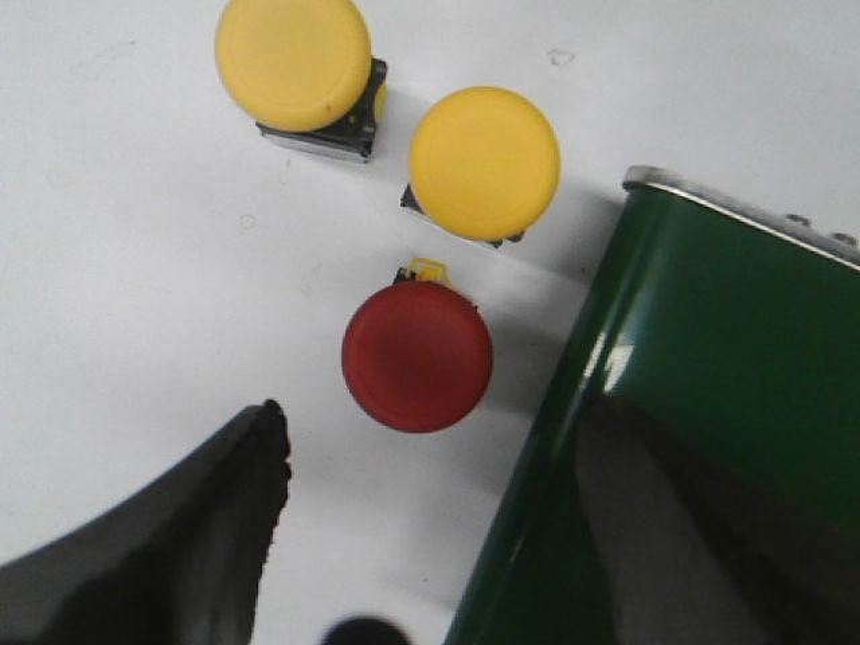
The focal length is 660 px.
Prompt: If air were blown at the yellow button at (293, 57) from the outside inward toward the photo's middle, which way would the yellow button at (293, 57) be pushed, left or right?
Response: right

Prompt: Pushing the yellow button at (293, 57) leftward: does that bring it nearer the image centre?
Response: no

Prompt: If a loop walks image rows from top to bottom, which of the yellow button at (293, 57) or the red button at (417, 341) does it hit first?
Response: the yellow button

